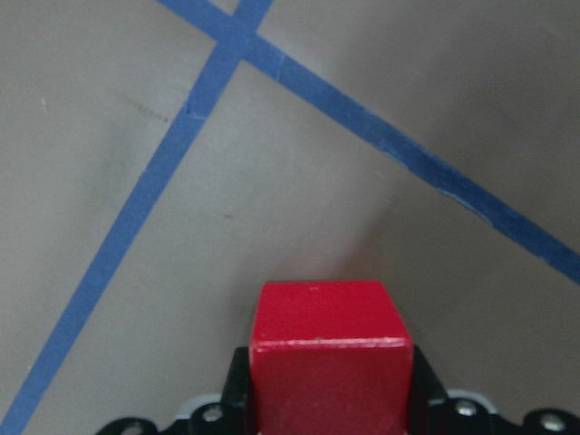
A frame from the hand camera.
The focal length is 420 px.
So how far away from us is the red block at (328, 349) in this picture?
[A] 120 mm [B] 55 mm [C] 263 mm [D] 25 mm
A
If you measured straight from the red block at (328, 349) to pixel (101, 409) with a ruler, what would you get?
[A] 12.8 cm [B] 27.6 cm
A
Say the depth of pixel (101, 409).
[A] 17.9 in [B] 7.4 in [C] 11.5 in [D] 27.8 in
B
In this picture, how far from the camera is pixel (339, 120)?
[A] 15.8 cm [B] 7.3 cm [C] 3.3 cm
A
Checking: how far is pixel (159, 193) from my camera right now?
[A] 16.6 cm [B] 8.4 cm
A
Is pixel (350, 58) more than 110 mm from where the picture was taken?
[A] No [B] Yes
B
